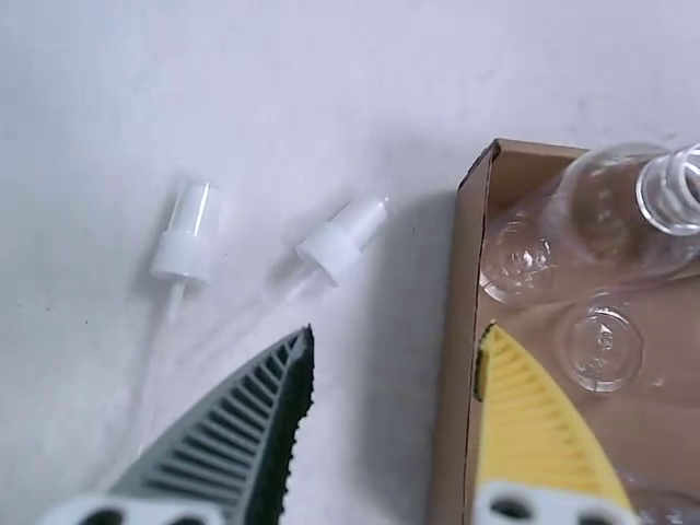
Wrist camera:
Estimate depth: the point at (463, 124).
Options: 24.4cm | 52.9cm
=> 24.4cm
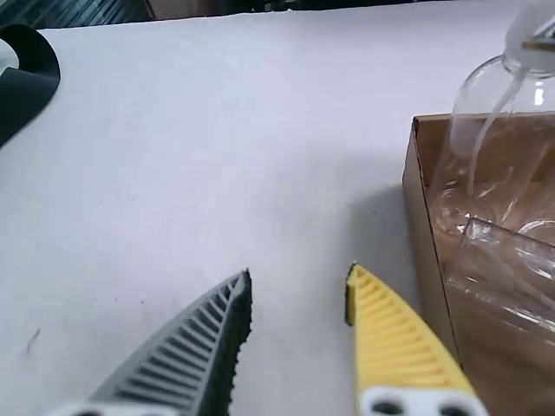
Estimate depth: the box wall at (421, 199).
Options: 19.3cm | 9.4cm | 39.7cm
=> 19.3cm
